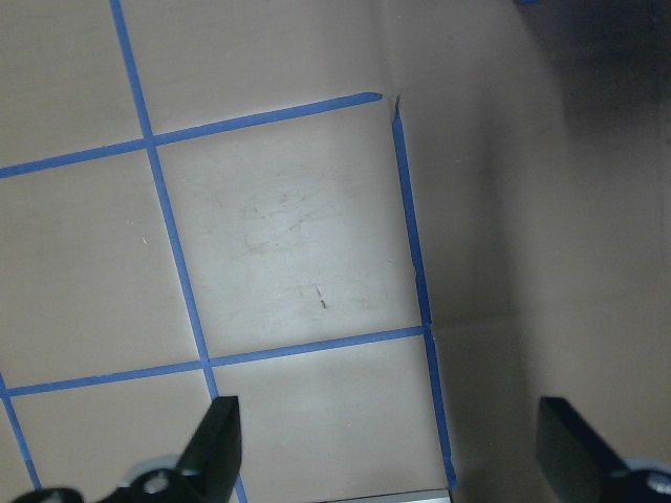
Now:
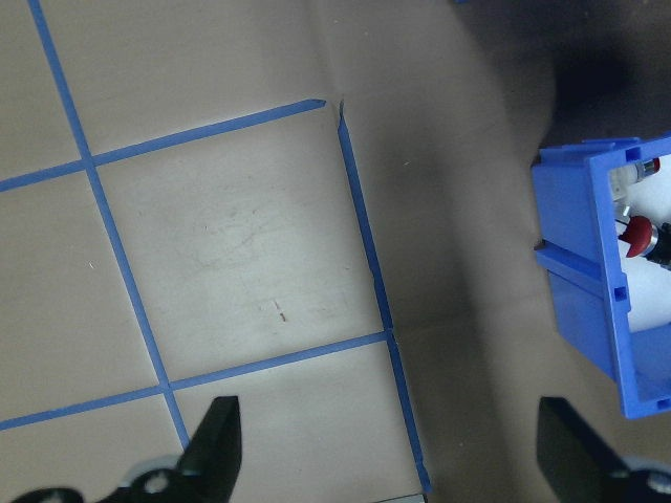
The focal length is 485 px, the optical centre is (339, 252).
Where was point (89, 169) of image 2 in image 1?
[150, 148]
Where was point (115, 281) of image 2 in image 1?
[166, 257]
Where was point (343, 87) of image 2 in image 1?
[400, 81]
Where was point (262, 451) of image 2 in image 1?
[294, 432]
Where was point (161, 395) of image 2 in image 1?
[201, 370]
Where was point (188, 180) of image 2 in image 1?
[242, 165]
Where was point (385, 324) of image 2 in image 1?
[423, 318]
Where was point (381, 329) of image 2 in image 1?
[419, 323]
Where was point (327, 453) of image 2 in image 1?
[357, 440]
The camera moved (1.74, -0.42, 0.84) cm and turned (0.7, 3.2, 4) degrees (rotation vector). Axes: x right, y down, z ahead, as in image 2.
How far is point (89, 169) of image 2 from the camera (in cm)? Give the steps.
Same point in image 1: (150, 148)
Lens distortion: small
Corrected for the turn = (150, 148) rotated by (-0.7, -3.2, -4) degrees = (112, 166)
Shift in x = 112 − 89 = 23 px
Pixels from centre = 112 − 339 = -227 px
Depth = (focal length × move right − pixels from centre × move ahead) / shift = (485 × 1.74 − (-227) × 0.84) / 23 = (843.9 − (-190.68)) / 23 = 1034.58 / 23 = 45.0 cm
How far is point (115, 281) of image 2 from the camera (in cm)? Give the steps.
Same point in image 1: (166, 257)
Lens distortion: small
Corrected for the turn = (166, 257) rotated by (-0.7, -3.2, -4) degrees = (136, 276)
Shift in x = 136 − 115 = 21 px
Pixels from centre = 136 − 339 = -203 px
Depth = (focal length × move right − pixels from centre × move ahead) / shift = (485 × 1.74 − (-203) × 0.84) / 21 = (843.9 − (-170.52)) / 21 = 1014.42 / 21 = 48.3 cm
